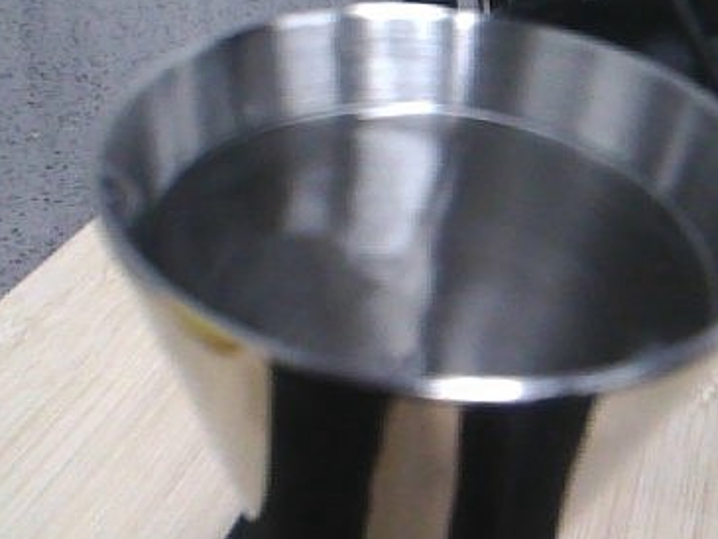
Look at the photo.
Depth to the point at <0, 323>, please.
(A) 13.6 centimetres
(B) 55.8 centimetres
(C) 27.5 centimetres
C
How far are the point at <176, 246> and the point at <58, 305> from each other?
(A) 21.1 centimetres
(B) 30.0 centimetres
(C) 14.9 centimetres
A
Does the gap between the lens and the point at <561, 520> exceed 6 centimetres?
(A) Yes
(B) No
A
